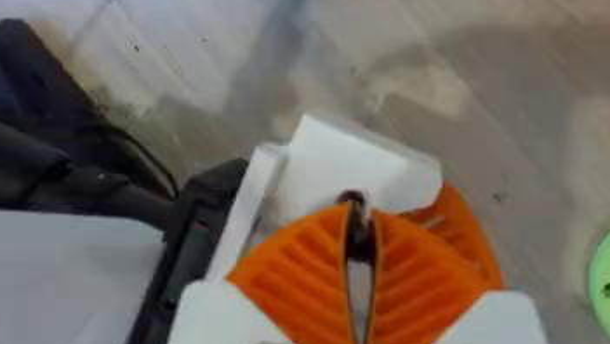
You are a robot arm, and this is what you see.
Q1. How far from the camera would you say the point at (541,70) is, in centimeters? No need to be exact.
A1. Around 36 centimeters.

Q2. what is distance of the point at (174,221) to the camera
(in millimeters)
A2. Close to 219 millimeters.

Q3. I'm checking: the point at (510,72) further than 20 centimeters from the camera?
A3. Yes

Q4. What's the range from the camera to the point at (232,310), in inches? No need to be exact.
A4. Somewhere near 5 inches.

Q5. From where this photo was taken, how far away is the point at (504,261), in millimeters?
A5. That's 383 millimeters.

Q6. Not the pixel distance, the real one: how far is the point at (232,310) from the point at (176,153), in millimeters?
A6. Looks like 306 millimeters.

